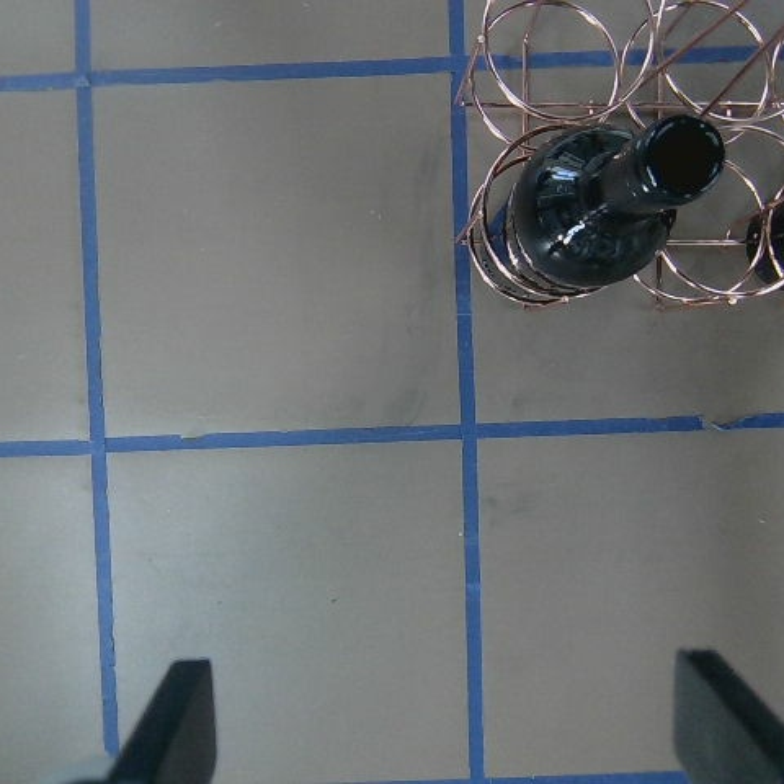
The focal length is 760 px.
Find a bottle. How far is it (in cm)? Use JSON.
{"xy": [587, 219], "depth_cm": 31.2}
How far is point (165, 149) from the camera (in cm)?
49.0
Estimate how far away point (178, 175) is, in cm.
49.1
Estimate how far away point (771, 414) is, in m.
0.496
